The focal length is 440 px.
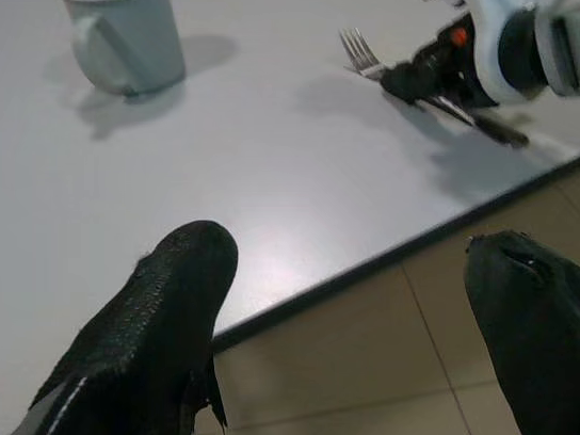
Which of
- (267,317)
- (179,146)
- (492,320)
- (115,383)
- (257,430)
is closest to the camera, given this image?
(115,383)

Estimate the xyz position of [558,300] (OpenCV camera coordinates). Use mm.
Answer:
(42, 13, 66)

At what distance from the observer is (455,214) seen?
0.247 meters

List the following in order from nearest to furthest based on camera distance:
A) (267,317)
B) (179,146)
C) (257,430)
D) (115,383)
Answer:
(115,383) < (267,317) < (179,146) < (257,430)

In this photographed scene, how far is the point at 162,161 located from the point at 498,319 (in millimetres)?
258

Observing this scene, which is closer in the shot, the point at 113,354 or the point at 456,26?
the point at 113,354

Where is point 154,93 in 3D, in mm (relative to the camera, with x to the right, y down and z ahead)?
(-113, -104, 366)

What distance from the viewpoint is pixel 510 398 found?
78 mm

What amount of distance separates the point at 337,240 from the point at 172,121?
172 mm

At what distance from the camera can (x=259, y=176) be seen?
0.927ft

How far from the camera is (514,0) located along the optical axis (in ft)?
0.717

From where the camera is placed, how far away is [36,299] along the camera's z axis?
225mm

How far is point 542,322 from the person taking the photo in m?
0.069

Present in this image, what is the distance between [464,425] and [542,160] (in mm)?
717

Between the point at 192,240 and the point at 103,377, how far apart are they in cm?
3.4

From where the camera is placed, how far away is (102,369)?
0.058m

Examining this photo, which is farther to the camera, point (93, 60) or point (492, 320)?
point (93, 60)

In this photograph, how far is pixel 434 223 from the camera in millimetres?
244

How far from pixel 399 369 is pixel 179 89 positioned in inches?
29.02

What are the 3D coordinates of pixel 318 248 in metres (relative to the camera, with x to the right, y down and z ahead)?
(0.016, 0.017, 0.239)

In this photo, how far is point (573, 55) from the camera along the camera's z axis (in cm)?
19.3

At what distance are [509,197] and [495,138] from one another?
52mm

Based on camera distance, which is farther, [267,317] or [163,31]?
[163,31]
